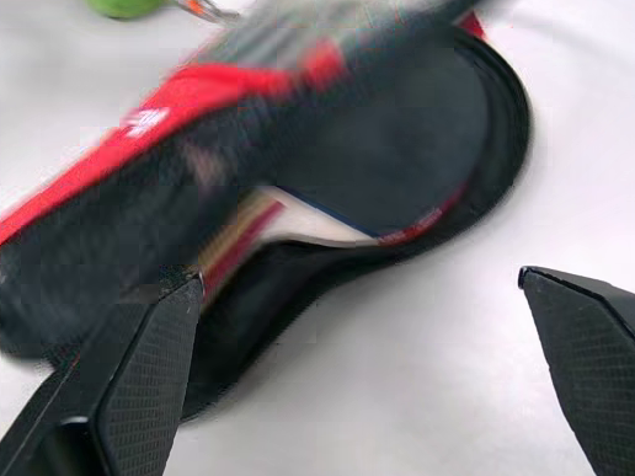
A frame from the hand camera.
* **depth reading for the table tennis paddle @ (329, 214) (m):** 0.229
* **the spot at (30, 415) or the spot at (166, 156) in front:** spot at (30, 415)
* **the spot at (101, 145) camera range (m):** 0.170
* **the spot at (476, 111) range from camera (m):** 0.272
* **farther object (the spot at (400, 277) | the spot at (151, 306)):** spot at (400, 277)
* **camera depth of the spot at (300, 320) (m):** 0.205
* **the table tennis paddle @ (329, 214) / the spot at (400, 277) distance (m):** 0.044
